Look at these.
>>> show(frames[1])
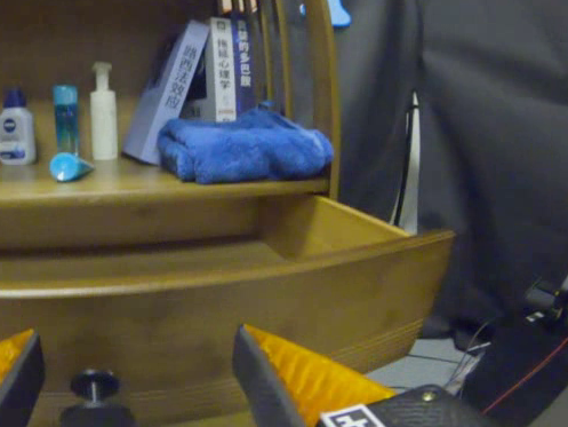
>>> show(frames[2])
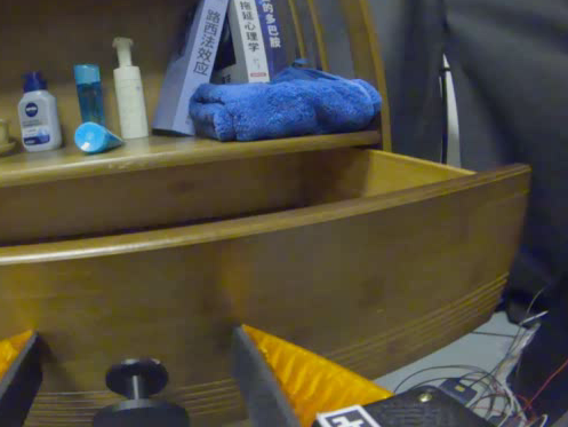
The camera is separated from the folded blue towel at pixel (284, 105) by 319 millimeters.
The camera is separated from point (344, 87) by 336 millimeters.
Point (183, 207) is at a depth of 450 millimeters.
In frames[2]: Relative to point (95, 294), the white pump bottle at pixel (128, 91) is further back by 374 millimeters.
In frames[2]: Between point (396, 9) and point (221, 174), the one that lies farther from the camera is point (396, 9).
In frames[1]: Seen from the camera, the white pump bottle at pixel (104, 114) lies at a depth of 526 millimeters.
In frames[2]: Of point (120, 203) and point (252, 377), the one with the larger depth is point (120, 203).
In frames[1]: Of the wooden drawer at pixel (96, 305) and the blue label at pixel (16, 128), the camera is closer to the wooden drawer.
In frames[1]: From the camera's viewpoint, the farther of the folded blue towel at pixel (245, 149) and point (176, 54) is point (176, 54).
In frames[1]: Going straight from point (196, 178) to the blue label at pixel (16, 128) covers 332 millimeters.
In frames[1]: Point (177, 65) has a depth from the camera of 476 millimeters.
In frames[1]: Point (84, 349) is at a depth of 154 millimeters.
